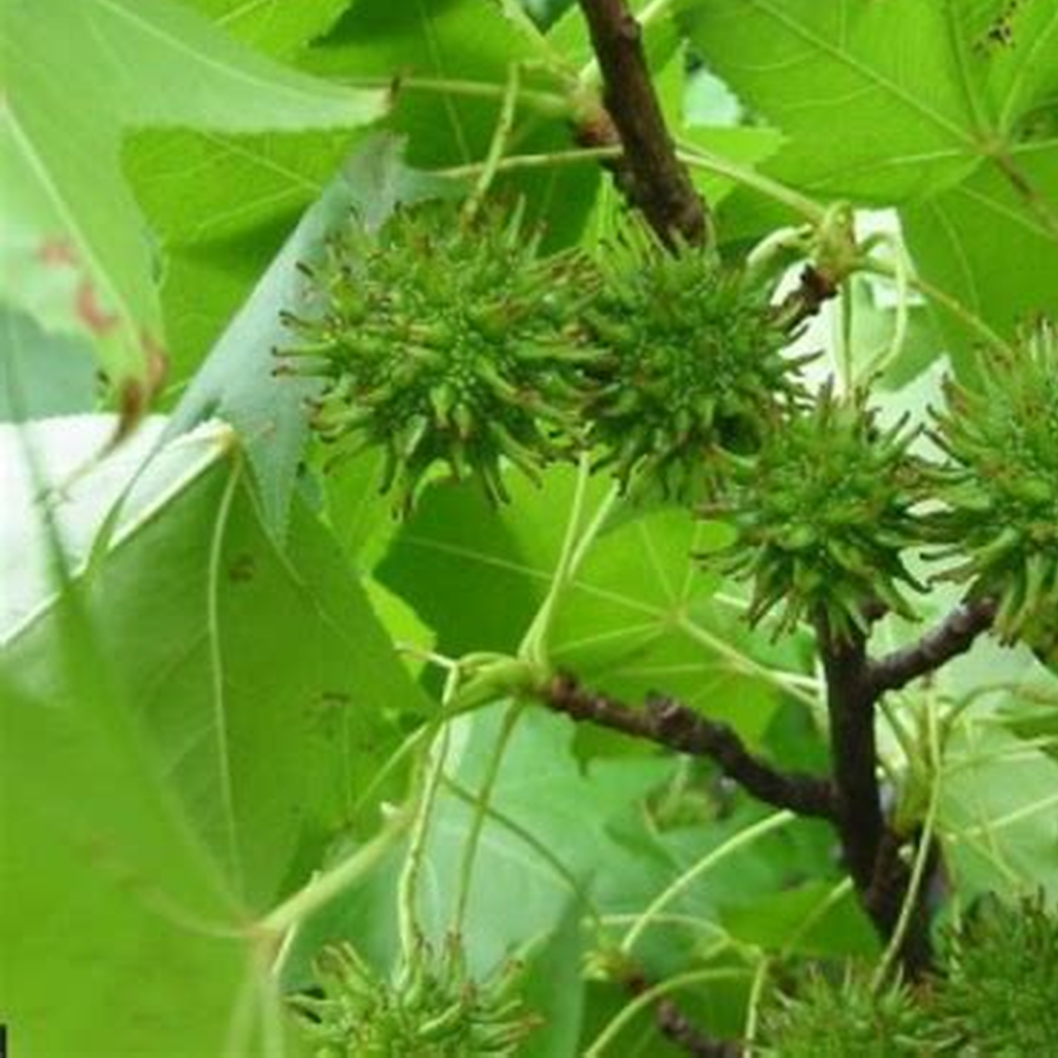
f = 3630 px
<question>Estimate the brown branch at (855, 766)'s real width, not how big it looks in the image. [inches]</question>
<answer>0.2 inches</answer>
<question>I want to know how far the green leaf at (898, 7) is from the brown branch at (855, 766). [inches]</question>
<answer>3.4 inches</answer>
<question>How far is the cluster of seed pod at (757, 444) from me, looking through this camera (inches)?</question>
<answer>14.9 inches</answer>
